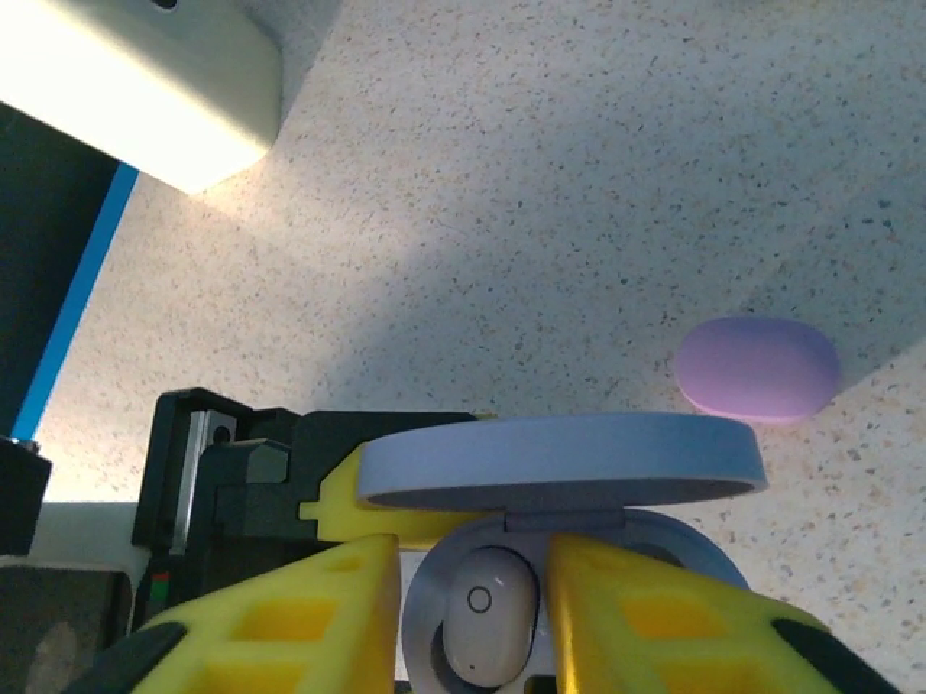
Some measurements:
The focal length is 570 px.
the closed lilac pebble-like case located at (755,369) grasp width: 41 millimetres
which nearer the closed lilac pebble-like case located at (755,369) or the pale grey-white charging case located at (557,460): the pale grey-white charging case
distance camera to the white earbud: 90 millimetres
